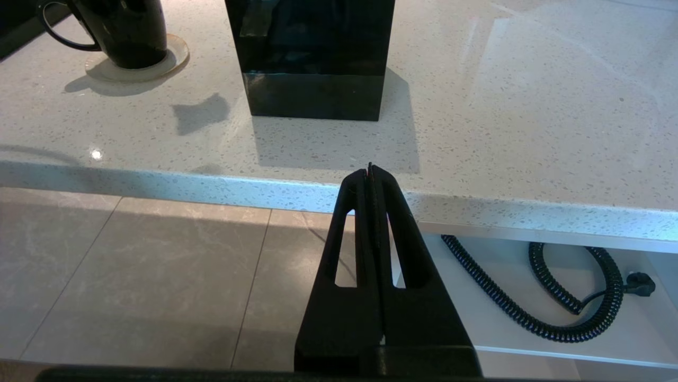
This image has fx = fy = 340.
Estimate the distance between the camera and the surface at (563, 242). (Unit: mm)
319mm, roughly.
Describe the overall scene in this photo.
A black gripper points toward a pale speckled countertop holding a dark mug on a round coaster and a glossy black object with straight sides. Below the counter on the right, an open white drawer contains a coiled black cable. Large beige-grey tiles cover the floor on the left.
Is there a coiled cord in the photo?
Yes, a black one.
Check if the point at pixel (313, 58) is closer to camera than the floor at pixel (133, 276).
Yes.
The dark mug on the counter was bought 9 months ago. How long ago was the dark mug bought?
9 months ago
